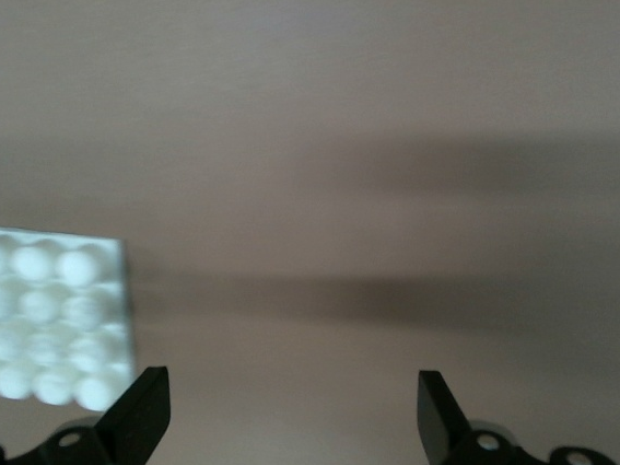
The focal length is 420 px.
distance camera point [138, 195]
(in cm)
About 27.0 cm from the camera.
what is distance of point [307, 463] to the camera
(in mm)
About 313 mm.
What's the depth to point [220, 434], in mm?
The depth is 317 mm.
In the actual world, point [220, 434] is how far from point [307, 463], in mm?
About 68 mm.
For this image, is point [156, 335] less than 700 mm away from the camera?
yes
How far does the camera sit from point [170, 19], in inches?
Estimated at 9.2 in.
